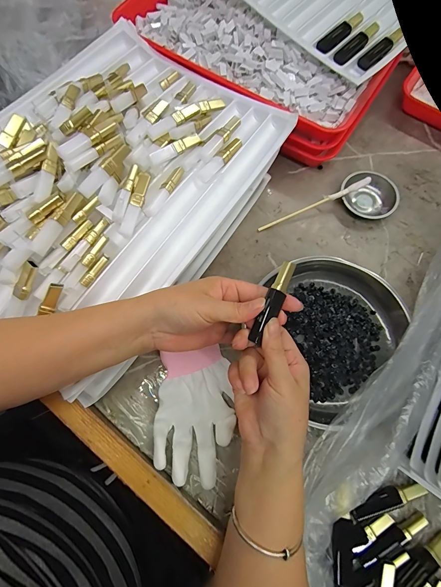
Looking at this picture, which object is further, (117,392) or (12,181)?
(117,392)

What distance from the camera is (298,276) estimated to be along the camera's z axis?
38.4cm

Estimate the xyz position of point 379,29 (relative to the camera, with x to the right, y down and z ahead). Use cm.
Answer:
(22.9, -38.1, 42.3)

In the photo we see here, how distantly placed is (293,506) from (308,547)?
0.102 meters

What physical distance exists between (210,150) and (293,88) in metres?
0.177

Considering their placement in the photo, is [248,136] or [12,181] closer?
[12,181]

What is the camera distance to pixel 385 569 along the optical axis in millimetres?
286

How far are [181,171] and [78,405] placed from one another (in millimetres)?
301

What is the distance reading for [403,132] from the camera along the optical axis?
486 millimetres

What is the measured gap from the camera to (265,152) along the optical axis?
0.368 metres

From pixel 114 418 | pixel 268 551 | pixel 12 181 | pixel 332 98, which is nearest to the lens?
pixel 268 551

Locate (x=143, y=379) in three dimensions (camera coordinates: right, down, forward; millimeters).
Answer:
(-95, 108, 364)

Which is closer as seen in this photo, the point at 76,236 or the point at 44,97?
the point at 76,236

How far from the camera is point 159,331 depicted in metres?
0.265

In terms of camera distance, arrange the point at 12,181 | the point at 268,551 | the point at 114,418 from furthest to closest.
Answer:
the point at 114,418 > the point at 12,181 > the point at 268,551

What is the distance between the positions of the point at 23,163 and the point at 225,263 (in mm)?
254

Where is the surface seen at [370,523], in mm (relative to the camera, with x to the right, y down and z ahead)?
(159, 243, 309)

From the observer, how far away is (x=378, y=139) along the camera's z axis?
48.1cm

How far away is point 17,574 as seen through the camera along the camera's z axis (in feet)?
0.627

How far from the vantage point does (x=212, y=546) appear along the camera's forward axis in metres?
0.294

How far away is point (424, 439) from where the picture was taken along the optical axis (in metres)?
0.285

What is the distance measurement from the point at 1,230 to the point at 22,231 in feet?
0.071

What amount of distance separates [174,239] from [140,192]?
0.216 ft
